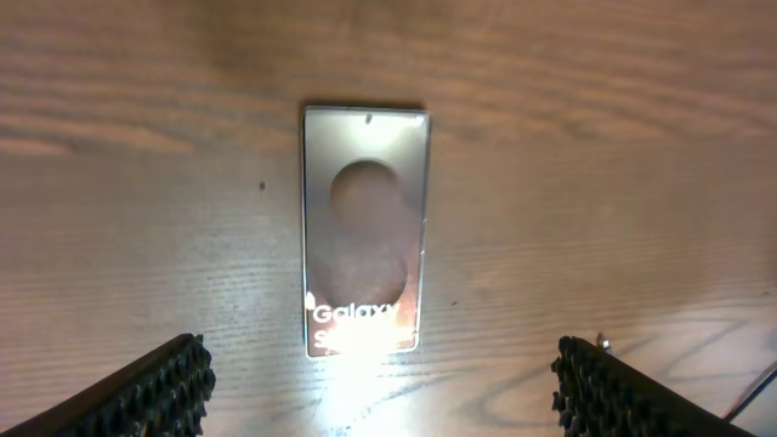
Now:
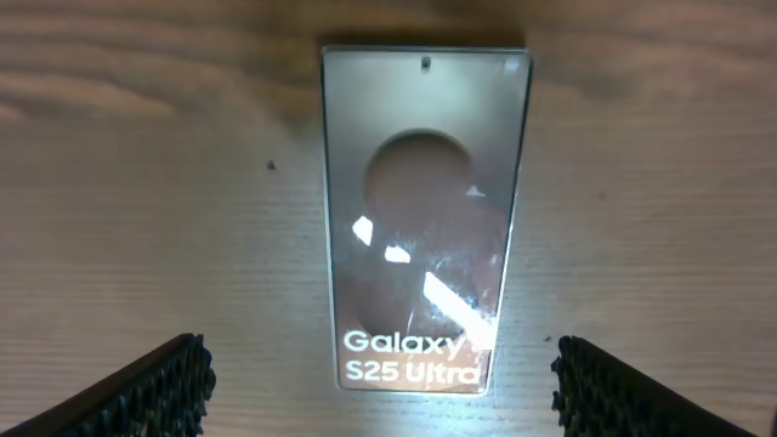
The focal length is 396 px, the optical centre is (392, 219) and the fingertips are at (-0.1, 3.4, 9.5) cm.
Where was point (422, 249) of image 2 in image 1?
[369, 240]
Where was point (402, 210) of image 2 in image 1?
[356, 213]
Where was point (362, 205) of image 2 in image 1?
[328, 210]
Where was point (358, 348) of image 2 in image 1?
[324, 320]
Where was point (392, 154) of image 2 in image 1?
[348, 175]
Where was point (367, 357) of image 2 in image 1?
[330, 327]
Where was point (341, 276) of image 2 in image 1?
[312, 263]
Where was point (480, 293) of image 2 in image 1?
[409, 269]
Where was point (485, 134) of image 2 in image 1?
[405, 161]
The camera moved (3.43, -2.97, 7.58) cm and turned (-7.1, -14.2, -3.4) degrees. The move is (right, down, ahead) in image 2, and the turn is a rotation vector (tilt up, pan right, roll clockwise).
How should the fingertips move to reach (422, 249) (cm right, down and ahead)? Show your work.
Match in image 1: (369, 240)
Lens distortion: small
Without the rotation = (369, 240) rotated by (7.1, 14.2, 3.4) degrees = (468, 192)
Shift in y = 192 - 249 = -57 px
Pixels from centre = 192 - 219 = -27 px
Depth = (focal length × move down - pixels from centre × move ahead) / shift = (396 × (-2.97) - (-27) × 7.58) / (-57) = (-1176.12 - (-204.66)) / (-57) = -971.46 / (-57) = 17.0 cm
Right of the camera = (x - centre x) × depth / focal length = (422 - 392) × 17.0 / 396 = 1.3 cm
Down from the camera = (y - centre y) × depth / focal length = (249 - 219) × 17.0 / 396 = 1.3 cm
Offset = (right, down, depth) - fingertips = (1.3, 1.3, 17.0) - (-0.1, 3.4, 9.5) = (1.4, -2.1, 7.5) cm
If I closed now, would that point be between the fingertips? no
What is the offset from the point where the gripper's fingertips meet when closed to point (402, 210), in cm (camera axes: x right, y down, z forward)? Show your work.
Match in image 1: (356, 213)
Lens distortion: small
Without the rotation = (356, 213) rotated by (7.1, 14.2, 3.4) degrees = (457, 164)
Shift in x = 457 - 402 = 55 px
Pixels from centre = 457 - 392 = 65 px
Depth = (focal length × move right - pixels from centre × move ahead) / shift = (396 × 3.43 - 65 × 7.58) / 55 = (1358.28 - 492.7) / 55 = 865.58 / 55 = 15.7 cm
Right of the camera = (x - centre x) × depth / focal length = (402 - 392) × 15.7 / 396 = 0.4 cm
Down from the camera = (y - centre y) × depth / focal length = (210 - 219) × 15.7 / 396 = -0.4 cm
Offset = (right, down, depth) - fingertips = (0.4, -0.4, 15.7) - (-0.1, 3.4, 9.5) = (0.5, -3.8, 6.2) cm
If I closed now, would that point be between the fingertips? no
